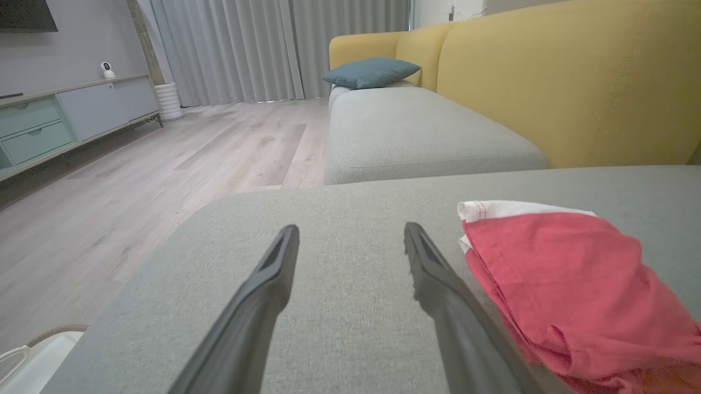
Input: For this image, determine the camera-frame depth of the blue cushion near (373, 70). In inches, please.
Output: It's about 63.2 in away.
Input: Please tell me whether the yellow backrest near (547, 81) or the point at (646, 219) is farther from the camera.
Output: The yellow backrest near (547, 81) is further.
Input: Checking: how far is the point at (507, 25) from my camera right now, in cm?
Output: Its depth is about 87.6 cm.
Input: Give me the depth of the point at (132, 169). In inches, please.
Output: The depth is 65.5 in.
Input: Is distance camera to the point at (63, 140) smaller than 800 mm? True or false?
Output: false
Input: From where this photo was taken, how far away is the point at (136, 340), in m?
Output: Somewhere near 0.241 m.
